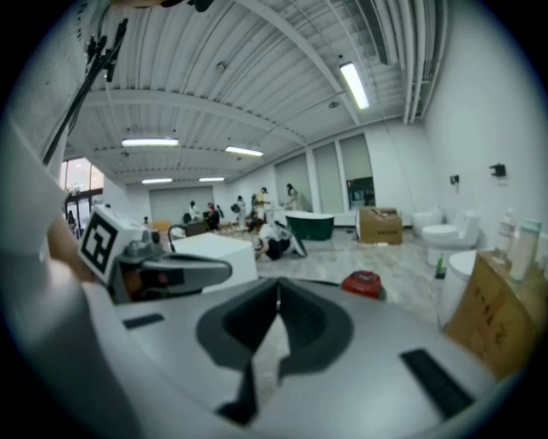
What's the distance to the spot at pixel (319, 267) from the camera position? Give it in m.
about 1.656 m

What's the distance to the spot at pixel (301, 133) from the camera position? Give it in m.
about 3.352 m

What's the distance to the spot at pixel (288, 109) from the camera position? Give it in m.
about 2.268 m

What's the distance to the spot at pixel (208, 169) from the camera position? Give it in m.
about 5.343 m

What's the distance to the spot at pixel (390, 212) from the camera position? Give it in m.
about 2.275 m

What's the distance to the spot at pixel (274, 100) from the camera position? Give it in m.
about 1.973 m

